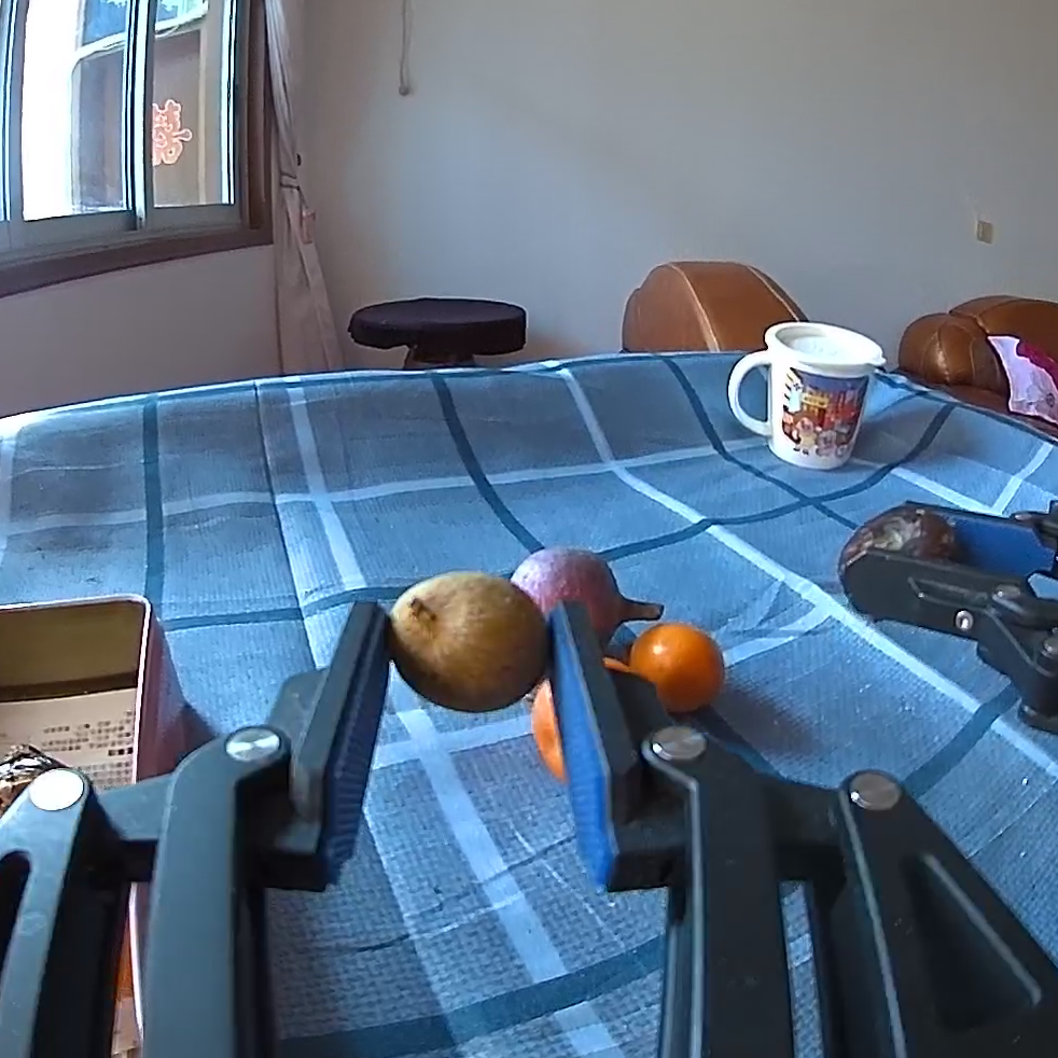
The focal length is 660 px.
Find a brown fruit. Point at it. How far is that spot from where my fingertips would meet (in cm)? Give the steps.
Where the fingertips would meet: at (464, 625), depth ≈ 13.1 cm
Brown fruit: at (470, 646), depth ≈ 10.6 cm
Ahead = object depth − fingertip depth = 10.6 − 13.1 = -2.5 cm
Right of the fingertips ≈ 0.1 cm
Down from the fingertips ≈ -0.3 cm
Straight-line distance = √(ahead² + right² + down²) = √((-2.5)² + 0.1² + (-0.3)²) = 2.5 cm
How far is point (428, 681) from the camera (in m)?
0.108
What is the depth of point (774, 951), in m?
0.043
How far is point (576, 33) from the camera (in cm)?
212.9
